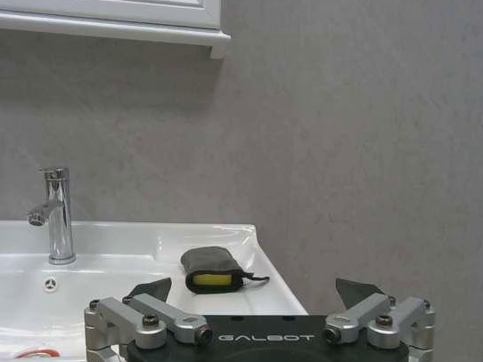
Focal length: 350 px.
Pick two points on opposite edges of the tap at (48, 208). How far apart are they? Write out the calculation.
True size ≈ 19.4 cm
Opposite edges: (46, 168), (53, 264)
Apparent size = √((53 - 46)² + (264 - 168)²) = 96 px
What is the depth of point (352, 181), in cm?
83.6
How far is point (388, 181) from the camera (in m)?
0.847
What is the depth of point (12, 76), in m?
0.707
